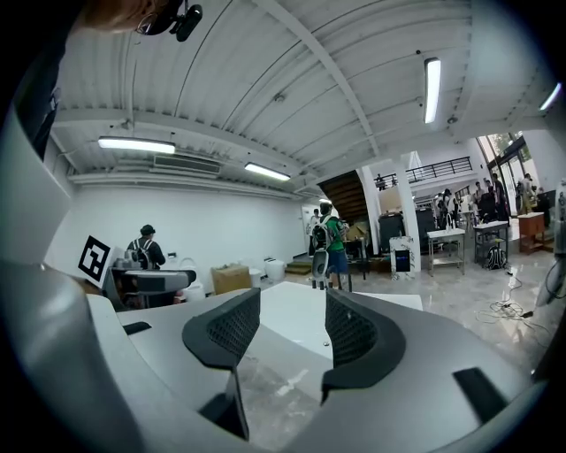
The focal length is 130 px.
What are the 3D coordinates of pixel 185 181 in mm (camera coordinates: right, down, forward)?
(-2128, -909, 2308)

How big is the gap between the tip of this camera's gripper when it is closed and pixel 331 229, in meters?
2.026

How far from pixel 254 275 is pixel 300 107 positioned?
3.303 m

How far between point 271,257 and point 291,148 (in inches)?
122.66

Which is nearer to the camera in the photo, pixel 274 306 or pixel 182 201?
pixel 274 306

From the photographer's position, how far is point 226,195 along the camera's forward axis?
11.185ft

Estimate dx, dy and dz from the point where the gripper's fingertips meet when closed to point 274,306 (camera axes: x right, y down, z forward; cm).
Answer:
(-11.2, 68.0, 99.3)

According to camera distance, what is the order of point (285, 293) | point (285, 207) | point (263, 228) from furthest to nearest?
point (285, 207) → point (263, 228) → point (285, 293)

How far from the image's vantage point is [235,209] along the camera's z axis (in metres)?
3.543

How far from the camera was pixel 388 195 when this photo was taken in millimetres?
3777

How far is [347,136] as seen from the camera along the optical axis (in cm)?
225.7

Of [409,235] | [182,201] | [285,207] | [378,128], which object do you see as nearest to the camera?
[378,128]

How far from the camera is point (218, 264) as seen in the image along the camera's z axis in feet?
9.697

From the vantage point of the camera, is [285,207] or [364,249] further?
[285,207]

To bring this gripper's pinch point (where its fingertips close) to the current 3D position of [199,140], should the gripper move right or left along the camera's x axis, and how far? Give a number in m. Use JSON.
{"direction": "left", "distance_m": 1.466}

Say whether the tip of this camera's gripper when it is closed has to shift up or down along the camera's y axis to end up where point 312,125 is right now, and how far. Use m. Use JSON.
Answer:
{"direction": "up", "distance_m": 1.731}

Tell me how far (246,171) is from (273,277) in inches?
115.25

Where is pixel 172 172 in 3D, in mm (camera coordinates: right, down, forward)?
(-2228, -1021, 2026)

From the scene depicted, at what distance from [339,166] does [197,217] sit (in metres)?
3.837

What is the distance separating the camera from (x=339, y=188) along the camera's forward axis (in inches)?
167.35

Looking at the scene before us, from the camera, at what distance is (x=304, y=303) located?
1084 millimetres

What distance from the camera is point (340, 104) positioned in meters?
1.480

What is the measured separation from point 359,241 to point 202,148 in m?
3.728

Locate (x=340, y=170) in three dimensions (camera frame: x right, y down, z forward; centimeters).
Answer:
(140.1, -145.9, 325.0)

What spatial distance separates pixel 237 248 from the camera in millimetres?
3393

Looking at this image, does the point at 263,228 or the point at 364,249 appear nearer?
the point at 364,249

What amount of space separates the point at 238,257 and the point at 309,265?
6.974ft
